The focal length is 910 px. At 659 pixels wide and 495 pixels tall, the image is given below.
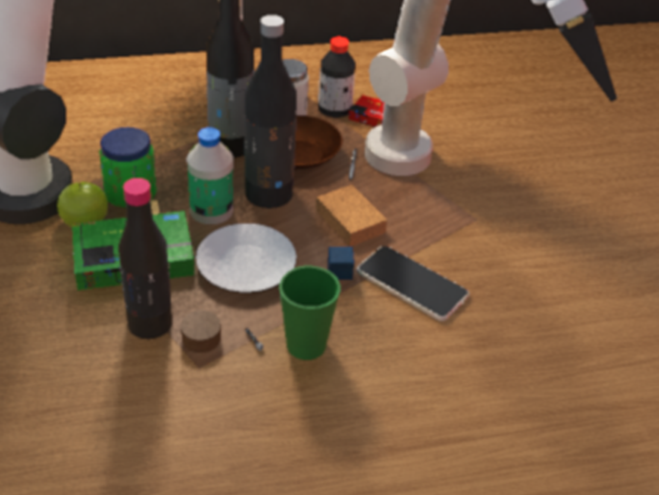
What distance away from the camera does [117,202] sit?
1.36 m

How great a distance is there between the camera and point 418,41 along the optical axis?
132.3cm

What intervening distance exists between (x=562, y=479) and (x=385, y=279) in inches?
14.18

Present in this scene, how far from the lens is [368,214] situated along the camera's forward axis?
1356 mm

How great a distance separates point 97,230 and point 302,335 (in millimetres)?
357

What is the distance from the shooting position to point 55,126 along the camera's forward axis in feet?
4.20

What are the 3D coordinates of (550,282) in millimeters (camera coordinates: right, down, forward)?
(313, 49, 1311)

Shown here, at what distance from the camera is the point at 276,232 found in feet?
4.35

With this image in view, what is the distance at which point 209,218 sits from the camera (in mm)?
1352

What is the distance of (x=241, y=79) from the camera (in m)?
1.39

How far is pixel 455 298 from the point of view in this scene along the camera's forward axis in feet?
4.14

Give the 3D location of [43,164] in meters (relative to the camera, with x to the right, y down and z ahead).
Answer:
(-0.424, -0.123, 1.323)

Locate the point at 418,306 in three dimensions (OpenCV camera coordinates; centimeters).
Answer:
(12.1, 8.0, 124.9)

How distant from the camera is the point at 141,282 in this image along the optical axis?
1.11 metres
